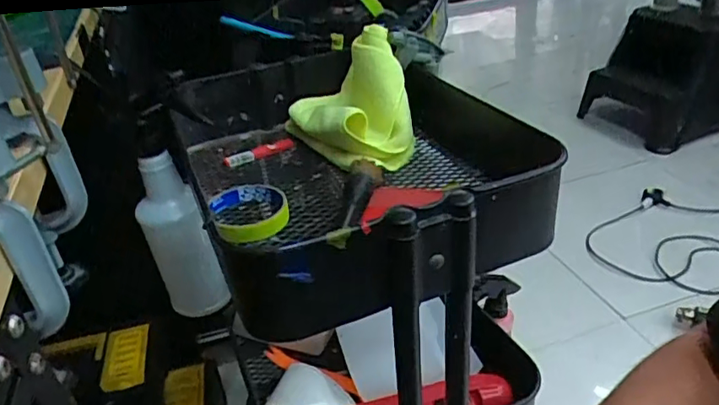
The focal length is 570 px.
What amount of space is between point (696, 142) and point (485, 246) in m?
1.698

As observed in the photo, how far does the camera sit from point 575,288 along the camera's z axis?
4.350ft

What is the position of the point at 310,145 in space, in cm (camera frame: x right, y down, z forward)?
(-6.2, -7.1, 70.8)

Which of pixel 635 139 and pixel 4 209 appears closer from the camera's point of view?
pixel 4 209

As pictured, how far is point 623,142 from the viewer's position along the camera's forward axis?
2.048 m

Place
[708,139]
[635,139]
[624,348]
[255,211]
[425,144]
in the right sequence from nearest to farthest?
[255,211]
[425,144]
[624,348]
[708,139]
[635,139]

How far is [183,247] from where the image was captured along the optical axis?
0.688m

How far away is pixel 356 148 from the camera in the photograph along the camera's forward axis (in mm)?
632

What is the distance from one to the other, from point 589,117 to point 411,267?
1843 mm

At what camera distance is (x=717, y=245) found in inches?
59.53

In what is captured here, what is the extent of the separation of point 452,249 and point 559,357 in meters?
0.976

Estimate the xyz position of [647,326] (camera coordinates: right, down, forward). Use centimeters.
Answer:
(69.0, 29.8, 135.5)

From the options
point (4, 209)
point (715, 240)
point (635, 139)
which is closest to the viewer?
point (4, 209)

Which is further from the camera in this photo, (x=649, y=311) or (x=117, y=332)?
(x=649, y=311)

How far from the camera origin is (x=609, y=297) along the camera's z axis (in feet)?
4.469

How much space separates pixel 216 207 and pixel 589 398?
106.2cm

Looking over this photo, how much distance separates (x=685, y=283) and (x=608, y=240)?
0.731ft

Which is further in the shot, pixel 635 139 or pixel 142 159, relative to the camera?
pixel 635 139

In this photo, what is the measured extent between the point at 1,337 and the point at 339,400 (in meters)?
0.454

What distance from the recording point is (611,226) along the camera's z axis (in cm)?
161.2

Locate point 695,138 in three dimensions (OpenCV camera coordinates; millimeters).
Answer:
(1088, -206, 1830)

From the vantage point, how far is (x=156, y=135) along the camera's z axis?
63.2 cm

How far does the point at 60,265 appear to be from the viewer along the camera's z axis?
1.558 feet
